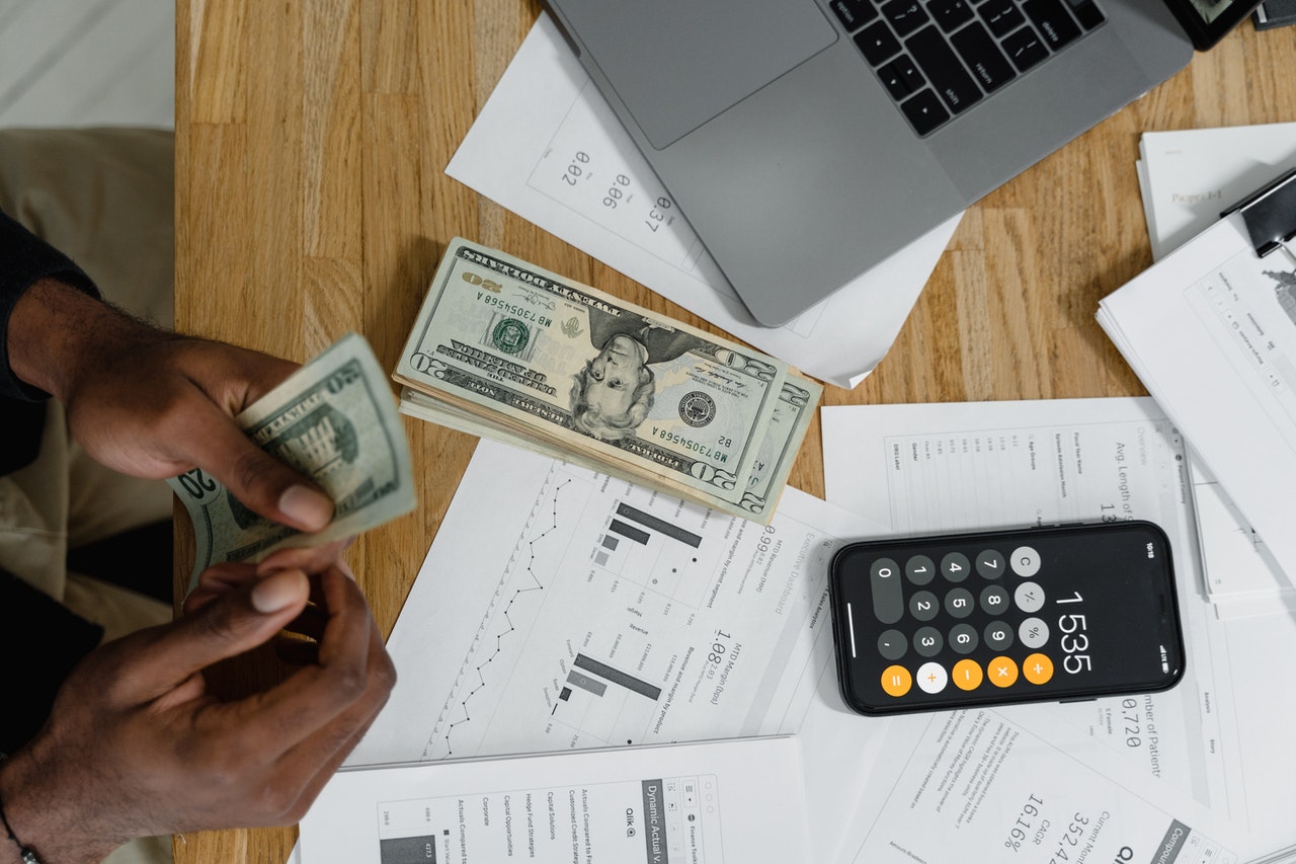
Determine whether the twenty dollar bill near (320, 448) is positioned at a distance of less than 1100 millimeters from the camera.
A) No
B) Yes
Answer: B
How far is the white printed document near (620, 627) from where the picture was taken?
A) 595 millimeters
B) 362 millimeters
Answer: A
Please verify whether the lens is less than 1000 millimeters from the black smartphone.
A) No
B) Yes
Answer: B
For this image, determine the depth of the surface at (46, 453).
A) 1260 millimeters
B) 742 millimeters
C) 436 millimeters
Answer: B
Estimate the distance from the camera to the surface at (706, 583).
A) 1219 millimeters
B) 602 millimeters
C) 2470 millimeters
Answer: B
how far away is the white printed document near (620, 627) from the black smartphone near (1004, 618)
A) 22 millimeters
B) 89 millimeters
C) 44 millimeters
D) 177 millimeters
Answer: D
